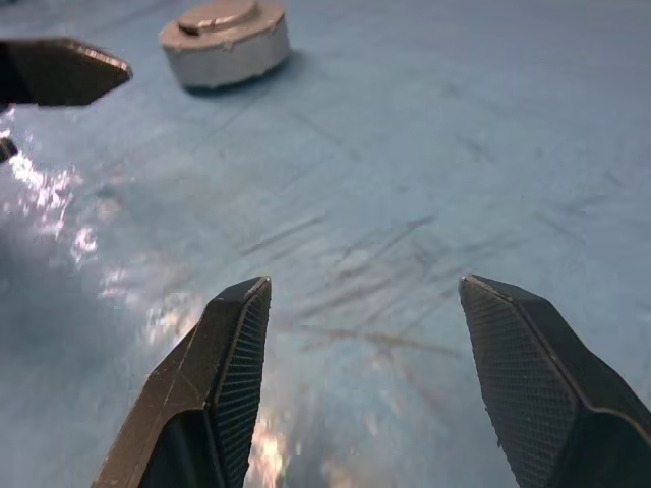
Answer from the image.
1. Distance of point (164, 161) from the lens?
0.262 m
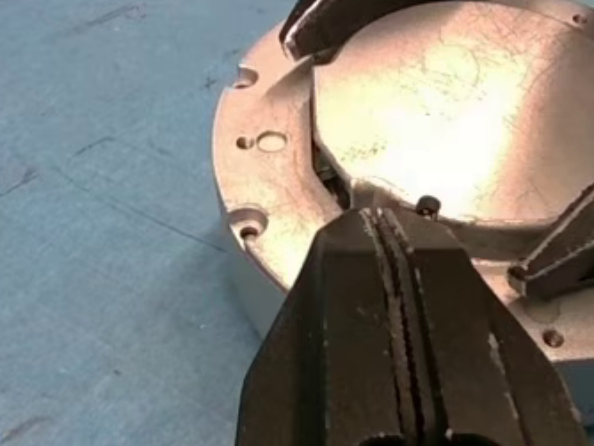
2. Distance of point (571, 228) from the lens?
0.093 m
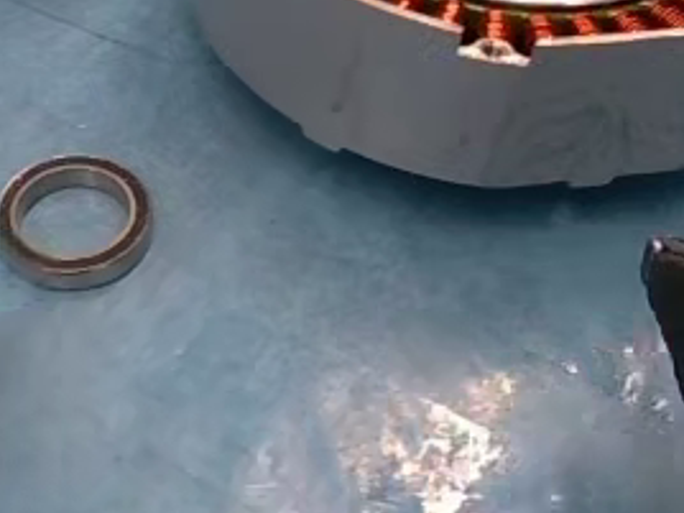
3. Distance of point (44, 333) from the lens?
0.120 m
